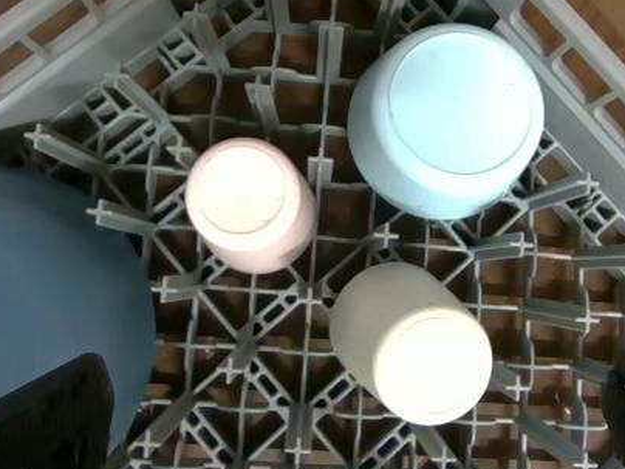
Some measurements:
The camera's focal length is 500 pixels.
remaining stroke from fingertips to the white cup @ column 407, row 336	0.111 m
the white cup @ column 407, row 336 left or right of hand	right
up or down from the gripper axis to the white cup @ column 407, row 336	down
